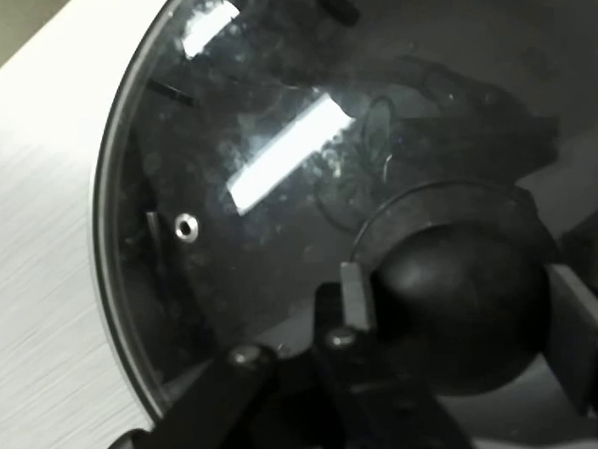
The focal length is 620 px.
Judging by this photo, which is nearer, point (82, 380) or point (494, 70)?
point (494, 70)

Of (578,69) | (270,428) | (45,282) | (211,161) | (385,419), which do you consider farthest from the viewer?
(45,282)

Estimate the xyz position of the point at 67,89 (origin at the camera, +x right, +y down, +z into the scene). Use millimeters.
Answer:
(-123, -72, 342)

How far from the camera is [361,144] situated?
218mm

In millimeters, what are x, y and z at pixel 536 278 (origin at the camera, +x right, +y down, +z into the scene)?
(62, 14, 158)

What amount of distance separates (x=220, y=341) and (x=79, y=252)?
0.161 meters

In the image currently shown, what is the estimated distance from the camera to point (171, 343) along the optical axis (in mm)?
237

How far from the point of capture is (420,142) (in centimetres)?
21.4

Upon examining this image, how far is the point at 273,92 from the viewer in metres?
0.223

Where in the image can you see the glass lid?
[438,140]

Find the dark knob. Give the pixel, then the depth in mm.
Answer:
(459, 293), 156 mm

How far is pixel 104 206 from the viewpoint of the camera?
0.238 m

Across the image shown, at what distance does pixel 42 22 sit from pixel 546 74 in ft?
4.184

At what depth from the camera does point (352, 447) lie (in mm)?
104

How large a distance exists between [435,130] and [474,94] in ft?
0.061

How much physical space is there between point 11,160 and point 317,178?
21.6cm

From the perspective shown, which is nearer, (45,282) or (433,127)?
(433,127)

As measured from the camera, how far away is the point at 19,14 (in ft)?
4.246

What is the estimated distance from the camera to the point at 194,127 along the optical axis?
0.751 ft
